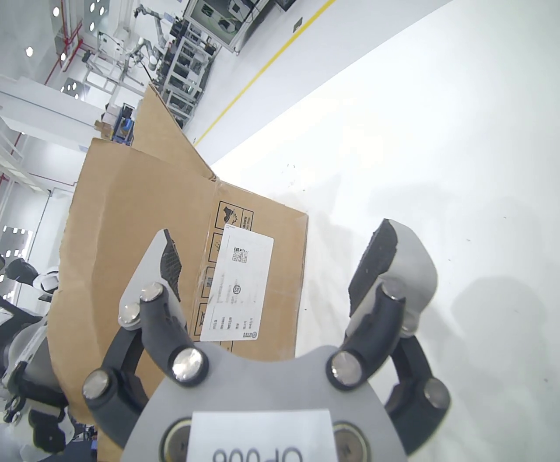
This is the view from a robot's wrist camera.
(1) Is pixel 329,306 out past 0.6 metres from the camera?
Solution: No
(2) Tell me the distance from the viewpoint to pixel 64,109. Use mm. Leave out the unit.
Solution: 4230
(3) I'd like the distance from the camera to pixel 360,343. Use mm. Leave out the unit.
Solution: 63
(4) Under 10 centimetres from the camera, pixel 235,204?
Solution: No
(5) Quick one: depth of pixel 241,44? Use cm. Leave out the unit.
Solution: 307.8
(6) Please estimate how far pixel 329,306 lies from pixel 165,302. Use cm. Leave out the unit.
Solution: 23.4
